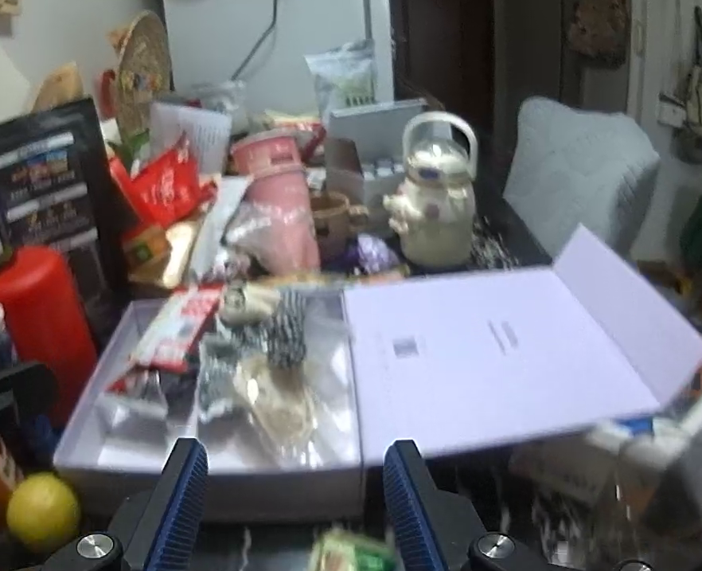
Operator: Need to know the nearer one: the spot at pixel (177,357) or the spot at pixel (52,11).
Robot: the spot at pixel (177,357)
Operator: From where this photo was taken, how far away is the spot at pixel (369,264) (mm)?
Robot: 596 millimeters
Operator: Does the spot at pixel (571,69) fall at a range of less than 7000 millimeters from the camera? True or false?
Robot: true
